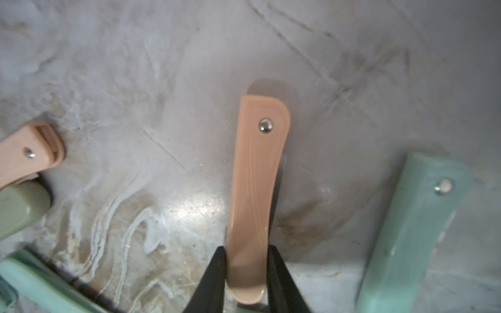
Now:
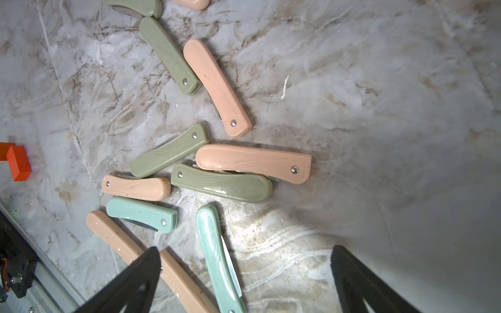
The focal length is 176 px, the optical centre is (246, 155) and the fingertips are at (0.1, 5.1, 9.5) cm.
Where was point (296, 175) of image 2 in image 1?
[38, 159]
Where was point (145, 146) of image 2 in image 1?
out of view
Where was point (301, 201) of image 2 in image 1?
[83, 180]
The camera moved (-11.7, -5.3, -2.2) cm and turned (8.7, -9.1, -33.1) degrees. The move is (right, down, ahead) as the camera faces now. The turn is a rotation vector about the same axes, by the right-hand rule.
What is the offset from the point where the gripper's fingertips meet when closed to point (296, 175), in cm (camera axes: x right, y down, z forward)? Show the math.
Match in image 1: (38, 159)
Lens distortion: small
Without the rotation = (38, 159) rotated by (-8.7, 9.1, 33.1) degrees = (117, 93)
Disparity in x = 117 - 296 = -179 px
Pixels from centre = 117 - 246 = -129 px
Depth = (focal length × move right - pixels from centre × move ahead) / disparity = (176 × (-11.7) - (-129) × (-2.2)) / (-179) = (-2059.2 - 283.8) / (-179) = -2343 / (-179) = 13.1 cm
Right of the camera = (x - centre x) × depth / focal length = (296 - 246) × 13.1 / 176 = 3.7 cm
Down from the camera = (y - centre y) × depth / focal length = (175 - 155) × 13.1 / 176 = 1.5 cm
From the fingertips = (right, down, depth) - fingertips = (3.7, 1.5, 13.1) - (0.1, 5.1, 9.5) = (3.6, -3.6, 3.6) cm
Between the fingers? no
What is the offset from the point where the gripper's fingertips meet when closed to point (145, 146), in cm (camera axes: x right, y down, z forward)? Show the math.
Match in image 1: out of view, so can't triangulate
Estimated depth ≈ 19.5 cm
Right of the camera = (x - centre x) × depth / focal length = (145 - 246) × 19.5 / 176 = -11.2 cm
Down from the camera = (y - centre y) × depth / focal length = (146 - 155) × 19.5 / 176 = -1.0 cm
From the fingertips = (right, down, depth) - fingertips = (-11.2, -1.0, 19.5) - (0.1, 5.1, 9.5) = (-11.3, -6.1, 10.0) cm
Between the fingers? no
